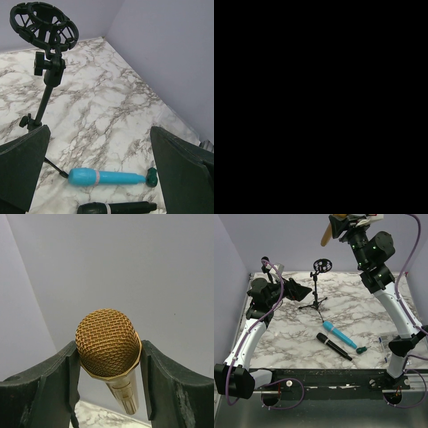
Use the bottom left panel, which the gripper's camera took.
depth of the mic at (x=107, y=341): 10.7 cm
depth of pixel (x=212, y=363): 46.5 cm
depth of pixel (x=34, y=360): 76.6 cm
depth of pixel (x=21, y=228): 65.2 cm
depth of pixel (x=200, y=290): 40.9 cm
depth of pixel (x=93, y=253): 53.0 cm
